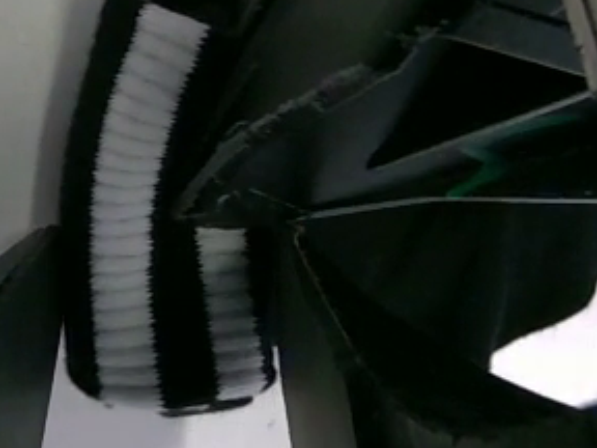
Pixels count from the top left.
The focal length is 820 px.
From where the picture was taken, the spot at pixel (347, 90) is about 4 inches away.
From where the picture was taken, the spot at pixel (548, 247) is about 8 inches away.
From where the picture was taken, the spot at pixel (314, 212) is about 5 inches away.
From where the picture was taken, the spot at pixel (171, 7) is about 5 inches away.
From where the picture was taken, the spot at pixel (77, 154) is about 6 inches away.
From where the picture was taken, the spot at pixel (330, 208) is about 5 inches away.
